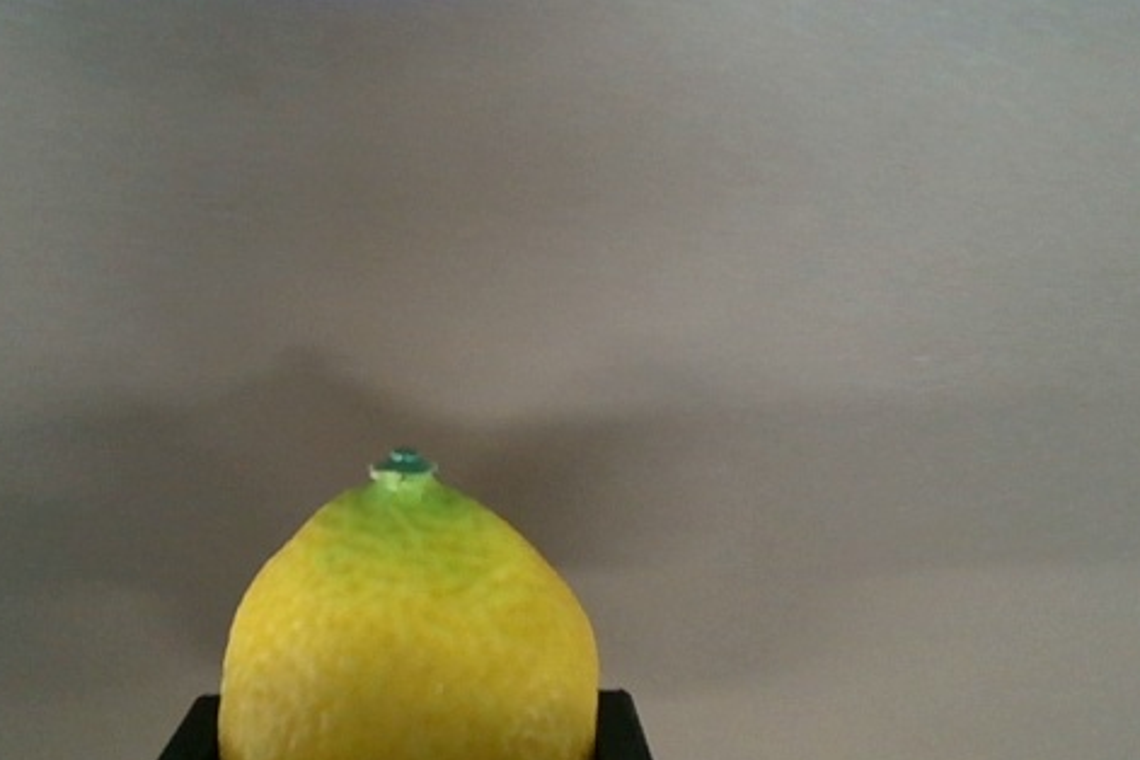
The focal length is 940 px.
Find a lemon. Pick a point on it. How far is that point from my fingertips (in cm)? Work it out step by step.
Where the fingertips would meet: at (413, 729), depth ~ 16.4 cm
Lemon: at (412, 661), depth ~ 13.4 cm
Ahead = object depth - fingertip depth = 13.4 - 16.4 = -3.0 cm
Right of the fingertips ~ 0.2 cm
Down from the fingertips ~ -2.1 cm
Straight-line distance = sqrt(ahead**2 + right**2 + down**2) = sqrt((-3.0)**2 + 0.2**2 + (-2.1)**2) = 3.7 cm
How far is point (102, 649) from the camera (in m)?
0.24
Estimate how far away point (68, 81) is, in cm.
17.0
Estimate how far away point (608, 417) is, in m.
0.20
